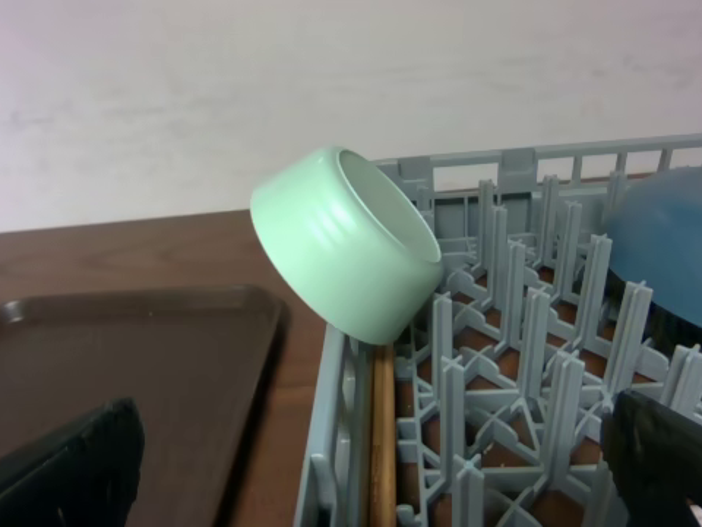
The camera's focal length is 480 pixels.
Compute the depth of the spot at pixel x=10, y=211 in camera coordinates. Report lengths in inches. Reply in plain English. The distance between the lens and the spot at pixel x=10, y=211 is 25.2 in.
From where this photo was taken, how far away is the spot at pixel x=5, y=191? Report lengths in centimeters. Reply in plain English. The spot at pixel x=5, y=191 lies at roughly 62.6 cm from the camera.
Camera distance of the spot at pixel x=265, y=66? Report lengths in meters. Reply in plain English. Looking through the camera, the spot at pixel x=265, y=66 is about 0.536 m away.
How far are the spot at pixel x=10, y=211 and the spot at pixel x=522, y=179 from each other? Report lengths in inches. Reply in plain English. The spot at pixel x=522, y=179 lies at a distance from the spot at pixel x=10, y=211 of about 25.4 in.
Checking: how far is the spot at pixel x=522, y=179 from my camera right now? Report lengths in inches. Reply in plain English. The distance between the lens and the spot at pixel x=522, y=179 is 16.7 in.
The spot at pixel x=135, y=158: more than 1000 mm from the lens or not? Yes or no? no
